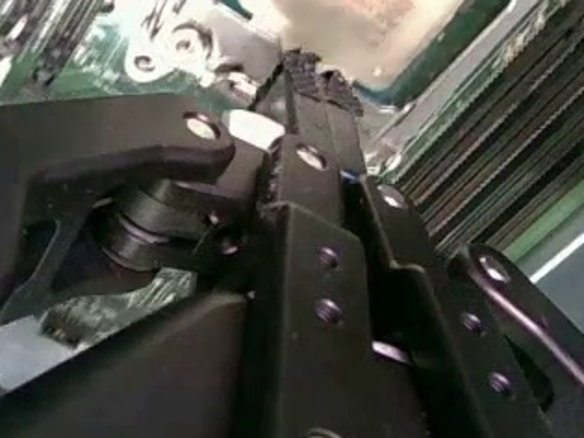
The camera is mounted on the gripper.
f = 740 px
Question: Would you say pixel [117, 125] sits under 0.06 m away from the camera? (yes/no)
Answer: no

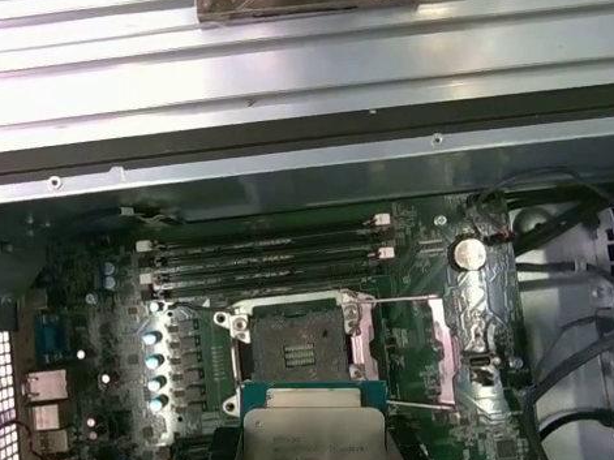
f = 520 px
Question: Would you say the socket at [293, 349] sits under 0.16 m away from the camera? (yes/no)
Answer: no

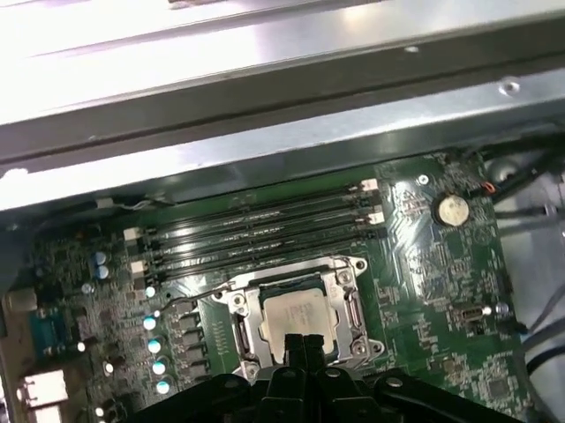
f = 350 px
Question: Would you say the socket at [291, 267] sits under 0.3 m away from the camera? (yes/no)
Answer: yes

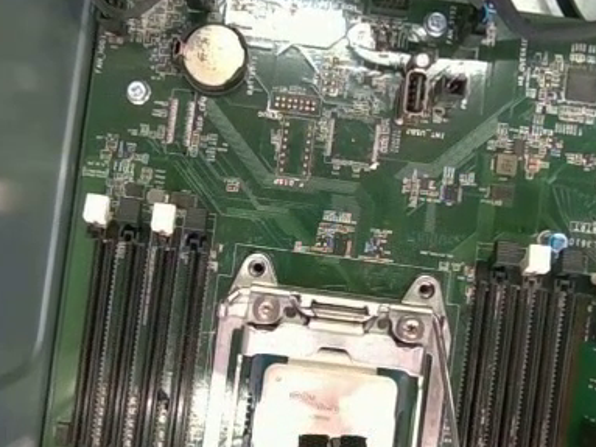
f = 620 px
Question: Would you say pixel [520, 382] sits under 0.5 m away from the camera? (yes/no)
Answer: yes

